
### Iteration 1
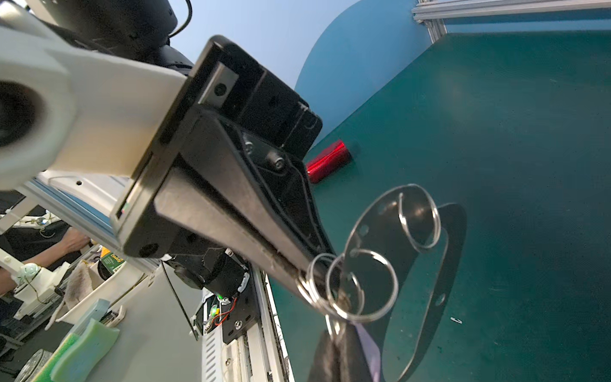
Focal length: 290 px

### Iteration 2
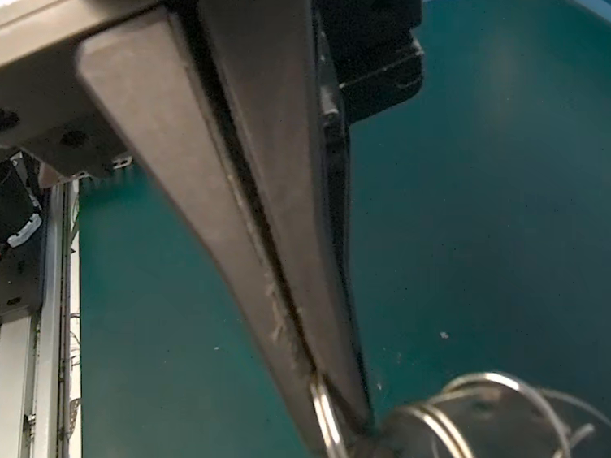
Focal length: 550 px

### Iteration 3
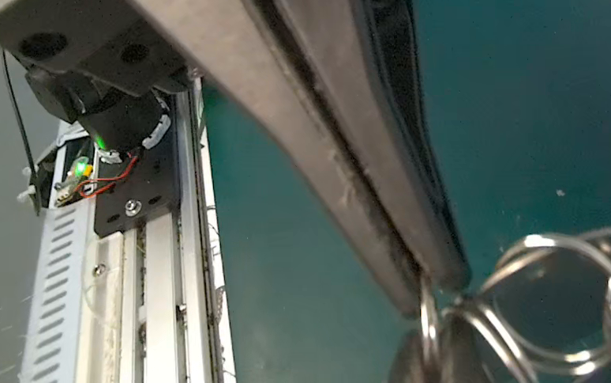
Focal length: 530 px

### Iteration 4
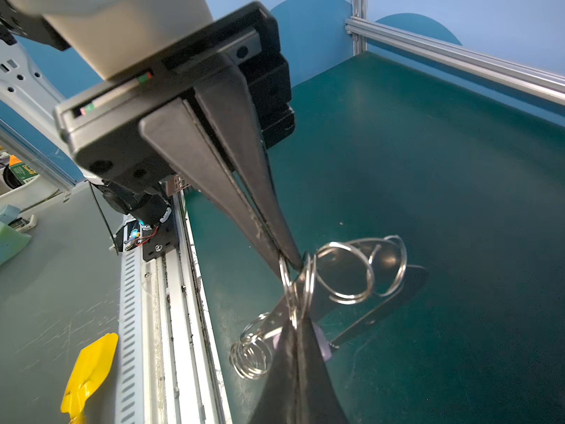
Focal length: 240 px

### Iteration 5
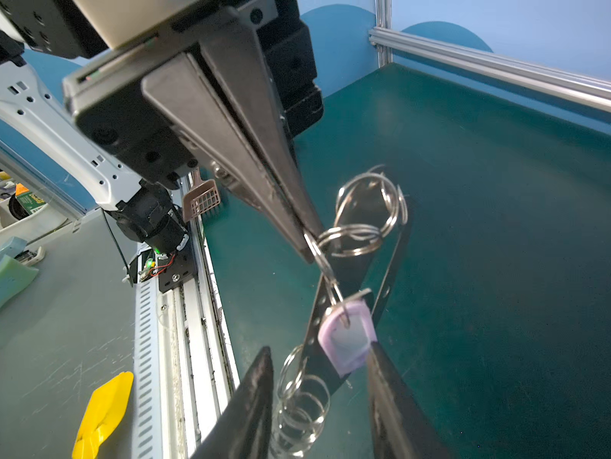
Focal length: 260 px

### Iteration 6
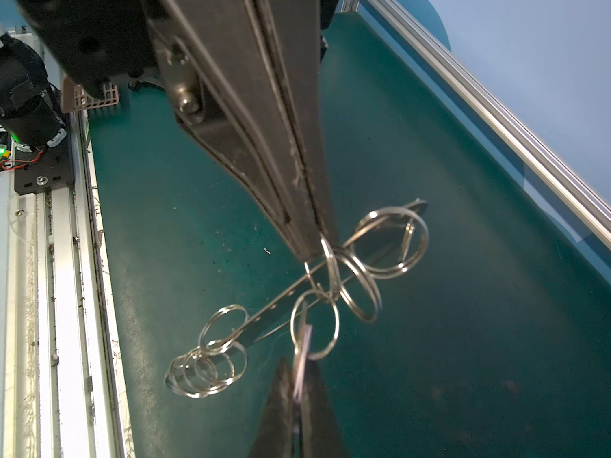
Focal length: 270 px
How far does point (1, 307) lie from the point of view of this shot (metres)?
Roughly 0.304 m

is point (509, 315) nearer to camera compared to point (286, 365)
No

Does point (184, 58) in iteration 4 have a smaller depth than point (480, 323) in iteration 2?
Yes

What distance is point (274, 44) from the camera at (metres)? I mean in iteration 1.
Roughly 0.705 m

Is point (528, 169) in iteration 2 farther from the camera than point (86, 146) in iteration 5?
Yes

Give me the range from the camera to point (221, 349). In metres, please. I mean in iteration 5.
Roughly 0.401 m

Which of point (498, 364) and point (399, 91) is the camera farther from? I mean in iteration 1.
Point (399, 91)

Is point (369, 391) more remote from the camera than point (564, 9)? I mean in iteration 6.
No

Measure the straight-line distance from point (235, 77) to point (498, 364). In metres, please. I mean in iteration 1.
Roughly 0.324 m

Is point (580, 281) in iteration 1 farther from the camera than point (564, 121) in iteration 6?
No

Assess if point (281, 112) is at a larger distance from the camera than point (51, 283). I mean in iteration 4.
No

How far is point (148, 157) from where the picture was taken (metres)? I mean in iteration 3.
Roughly 0.549 m

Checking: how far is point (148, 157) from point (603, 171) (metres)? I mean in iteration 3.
Roughly 0.407 m

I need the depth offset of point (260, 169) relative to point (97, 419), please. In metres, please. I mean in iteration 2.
Roughly -0.300 m

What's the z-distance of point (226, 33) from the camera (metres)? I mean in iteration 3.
Roughly 0.092 m

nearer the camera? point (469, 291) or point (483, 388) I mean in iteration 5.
Point (483, 388)

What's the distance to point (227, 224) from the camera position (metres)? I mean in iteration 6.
Roughly 0.405 m

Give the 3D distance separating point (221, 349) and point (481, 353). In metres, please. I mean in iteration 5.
Roughly 0.346 m

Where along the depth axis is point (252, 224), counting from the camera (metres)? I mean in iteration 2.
Roughly 0.104 m

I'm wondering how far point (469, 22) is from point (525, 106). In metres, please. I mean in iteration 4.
Roughly 0.210 m

